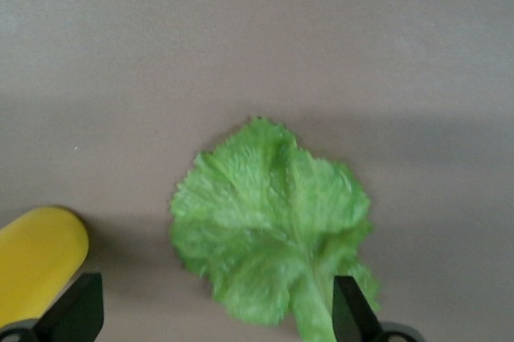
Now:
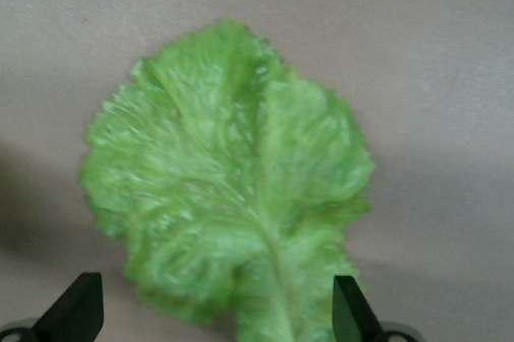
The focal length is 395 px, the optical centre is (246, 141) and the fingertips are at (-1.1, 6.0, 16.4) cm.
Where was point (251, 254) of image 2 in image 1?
[298, 273]
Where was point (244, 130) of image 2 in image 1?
[279, 190]
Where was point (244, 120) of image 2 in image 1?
[278, 183]
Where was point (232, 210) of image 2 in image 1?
[279, 244]
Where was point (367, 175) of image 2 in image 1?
[367, 208]
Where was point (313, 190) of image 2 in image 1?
[333, 225]
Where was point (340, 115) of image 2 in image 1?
[343, 175]
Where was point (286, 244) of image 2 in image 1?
[319, 261]
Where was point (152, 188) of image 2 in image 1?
[222, 239]
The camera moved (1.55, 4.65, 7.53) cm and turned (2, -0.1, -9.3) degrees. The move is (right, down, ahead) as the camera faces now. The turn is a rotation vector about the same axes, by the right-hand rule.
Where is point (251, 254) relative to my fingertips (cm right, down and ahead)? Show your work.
Match in image 1: (298, 273)
Lens distortion: small
Corrected for the turn = (298, 273) rotated by (-2, 0.1, 9.3) degrees = (276, 295)
Disparity in y = 295 - 254 = 41 px
Pixels from centre = 295 - 141 = 154 px
Depth = (focal length * move down - pixels from centre * move ahead) / disparity = (395 * 4.65 - 154 * 7.53) / 41 = (1836.75 - 1159.62) / 41 = 677.13 / 41 = 16.5 cm
Right of the camera = (x - centre x) * depth / focal length = (251 - 246) * 16.5 / 395 = 0.2 cm
Down from the camera = (y - centre y) * depth / focal length = (254 - 141) * 16.5 / 395 = 4.7 cm
Offset = (right, down, depth) - fingertips = (0.2, 4.7, 16.5) - (-1.1, 6.0, 16.4) = (1.3, -1.3, 0.1) cm
Would the fingertips close on that exact spot? maybe
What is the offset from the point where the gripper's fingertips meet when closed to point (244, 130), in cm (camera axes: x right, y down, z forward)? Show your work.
Match in image 1: (279, 190)
Lens distortion: small
Corrected for the turn = (279, 190) rotated by (-2, 0.1, 9.3) degrees = (270, 209)
Disparity in y = 209 - 130 = 79 px
Pixels from centre = 209 - 141 = 68 px
Depth = (focal length * move down - pixels from centre * move ahead) / disparity = (395 * 4.65 - 68 * 7.53) / 79 = (1836.75 - 512.04) / 79 = 1324.71 / 79 = 16.8 cm
Right of the camera = (x - centre x) * depth / focal length = (244 - 246) * 16.8 / 395 = -0.1 cm
Down from the camera = (y - centre y) * depth / focal length = (130 - 141) * 16.8 / 395 = -0.5 cm
Offset = (right, down, depth) - fingertips = (-0.1, -0.5, 16.8) - (-1.1, 6.0, 16.4) = (1.0, -6.5, 0.4) cm
Would the fingertips close on that exact spot? no
